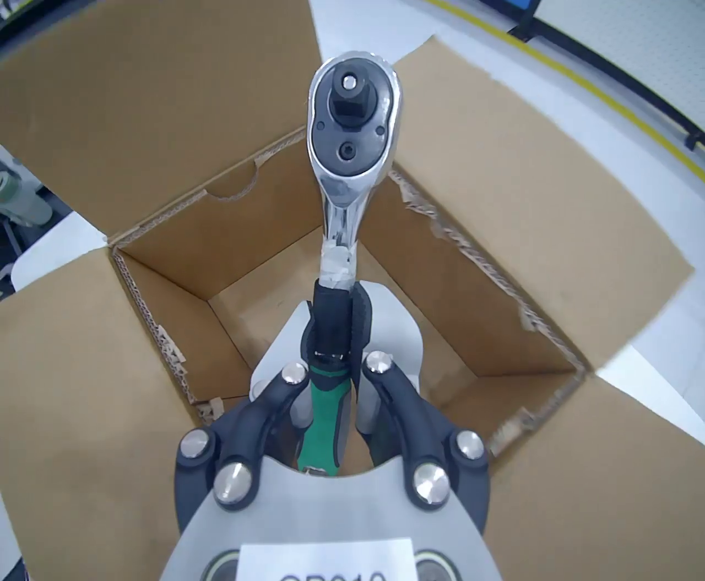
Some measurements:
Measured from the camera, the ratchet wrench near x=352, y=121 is 0.089 m away.
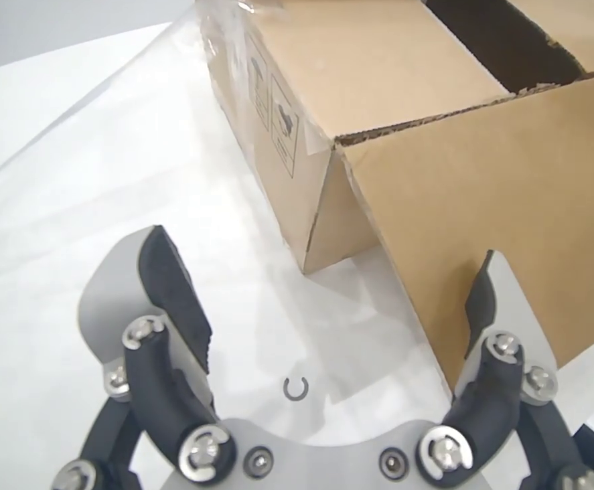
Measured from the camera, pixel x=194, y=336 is 0.107 m away.
